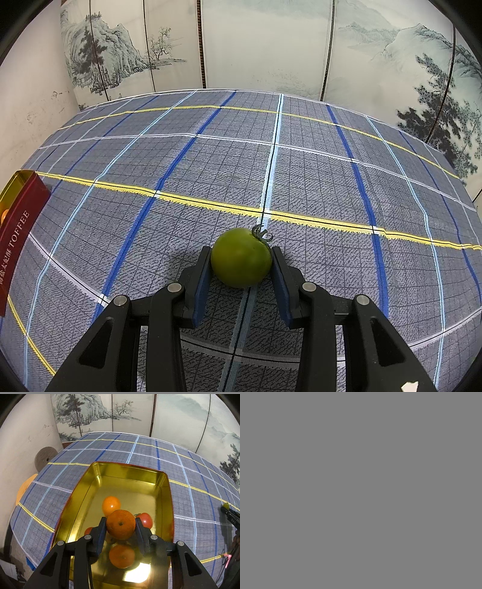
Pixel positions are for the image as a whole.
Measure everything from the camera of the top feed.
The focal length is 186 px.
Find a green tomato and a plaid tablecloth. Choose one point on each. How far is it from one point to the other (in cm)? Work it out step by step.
Green tomato: pixel (239, 260), depth ≈ 9.5 cm
Plaid tablecloth: pixel (301, 169), depth ≈ 18.8 cm
Offset across the image ≈ 9.5 cm
Depth offset = 18.8 - 9.5 = 9.3 cm
Distance = sqrt(offset across the image^2 + depth offset^2) = sqrt(9.5^2 + 9.3^2) = 13.3 cm
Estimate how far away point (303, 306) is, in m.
0.068
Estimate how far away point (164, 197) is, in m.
0.163
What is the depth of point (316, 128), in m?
0.252
